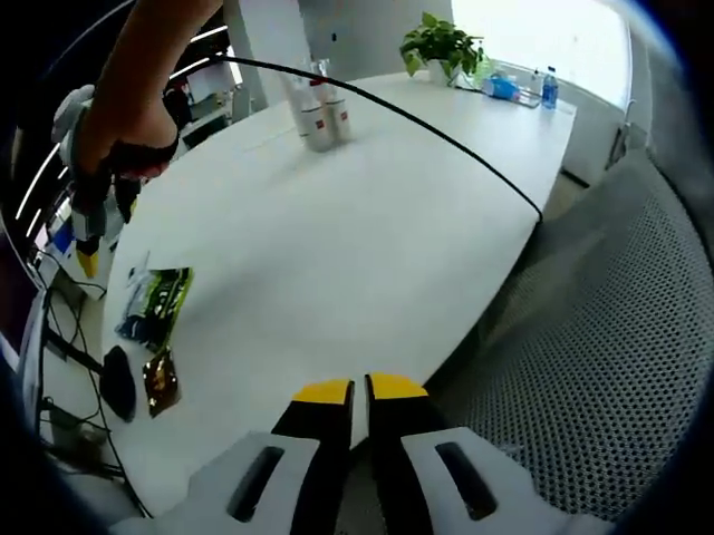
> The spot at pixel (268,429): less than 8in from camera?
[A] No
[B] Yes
[B]
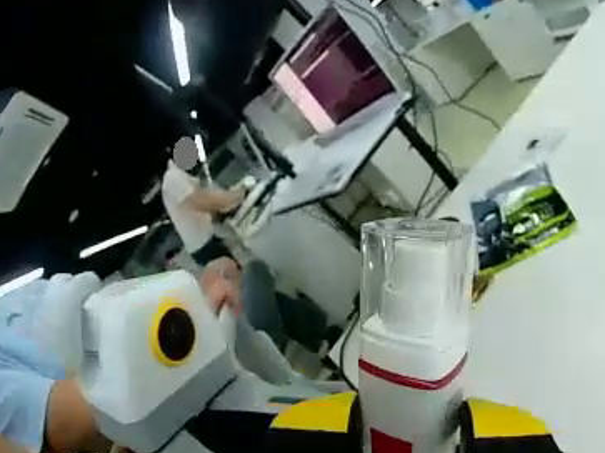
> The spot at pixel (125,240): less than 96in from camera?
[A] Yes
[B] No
[B]
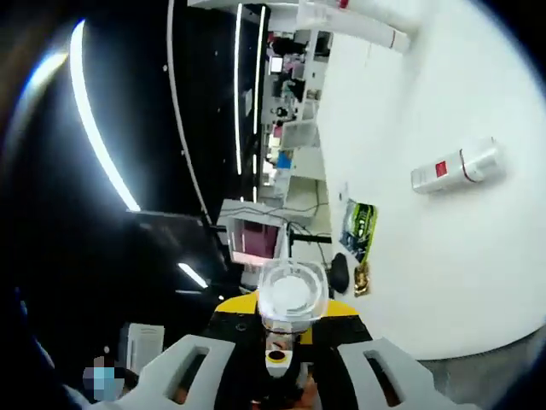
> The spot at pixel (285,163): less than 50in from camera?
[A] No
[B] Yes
[A]
